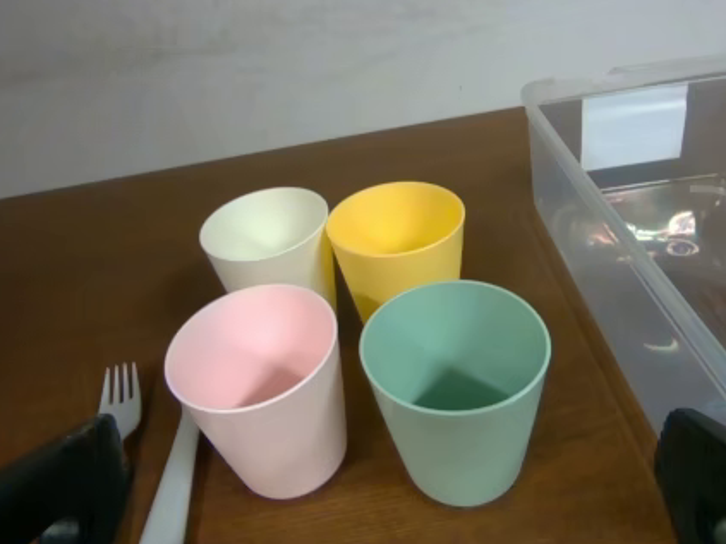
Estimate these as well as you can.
Suppose the robot wants the pink cup near (253, 374) to leave its view as fast as possible. Should it rotate the camera right or left?
Right.
Suppose the teal cup near (455, 337) leans over sideways onto the pink cup near (253, 374). Which side of the teal cup near (455, 337) should be propped, left or right, camera's view?
Left.
